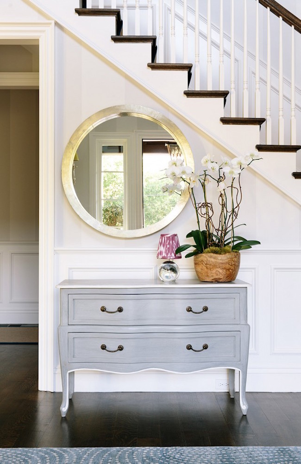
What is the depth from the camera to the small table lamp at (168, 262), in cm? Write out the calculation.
Edges: (168, 233), (168, 282)
Actual size across the line of sight ~ 31.6 cm
Apparent size = 282 - 233 = 49 px
Focal length ~ 400 px
Distance from the camera = focal length * actual size / apparent size = 400 * 31.6 / 49 = 258.0 cm
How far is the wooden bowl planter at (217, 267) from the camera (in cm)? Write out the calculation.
Edges: (194, 267), (239, 265)
Actual size across the line of sight ~ 29.0 cm
Apparent size = sqrt((239 - 194)**2 + (267 - 265)**2) = 45 px
Distance from the camera = focal length * actual size / apparent size = 400 * 29.0 / 45 = 257.8 cm
